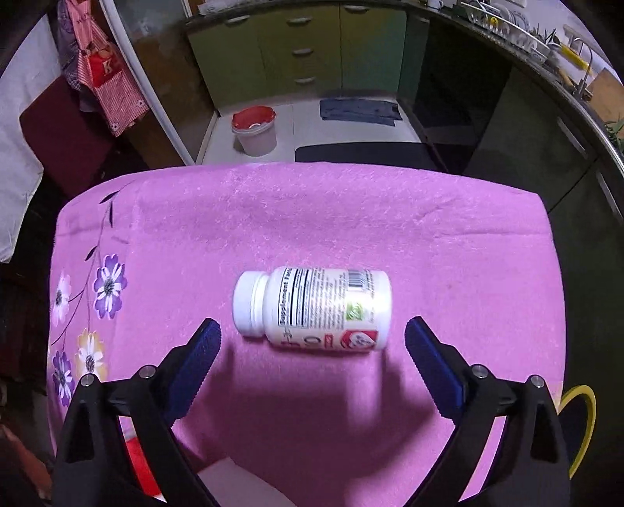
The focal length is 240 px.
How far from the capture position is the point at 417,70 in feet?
3.139

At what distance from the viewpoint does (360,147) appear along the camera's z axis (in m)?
1.182

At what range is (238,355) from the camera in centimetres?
14.5

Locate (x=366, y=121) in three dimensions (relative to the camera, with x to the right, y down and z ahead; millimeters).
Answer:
(343, -829, 1282)

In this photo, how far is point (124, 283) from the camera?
0.572 ft

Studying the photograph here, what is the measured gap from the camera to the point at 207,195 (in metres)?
0.183

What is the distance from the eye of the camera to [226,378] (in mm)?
140

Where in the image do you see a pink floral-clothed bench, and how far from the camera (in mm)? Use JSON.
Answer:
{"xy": [390, 218], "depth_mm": 161}

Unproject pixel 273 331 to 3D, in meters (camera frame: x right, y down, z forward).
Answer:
(-0.019, 0.038, 0.118)

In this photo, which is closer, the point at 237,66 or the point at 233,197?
the point at 233,197

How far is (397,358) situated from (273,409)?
8.5 cm

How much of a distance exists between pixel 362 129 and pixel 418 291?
1378mm

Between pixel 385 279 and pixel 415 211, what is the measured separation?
69mm

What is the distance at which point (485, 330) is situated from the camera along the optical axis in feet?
0.431

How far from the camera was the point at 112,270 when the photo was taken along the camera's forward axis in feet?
0.593

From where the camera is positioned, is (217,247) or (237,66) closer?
(217,247)

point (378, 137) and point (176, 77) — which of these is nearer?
point (176, 77)

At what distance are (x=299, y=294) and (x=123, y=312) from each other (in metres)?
0.173
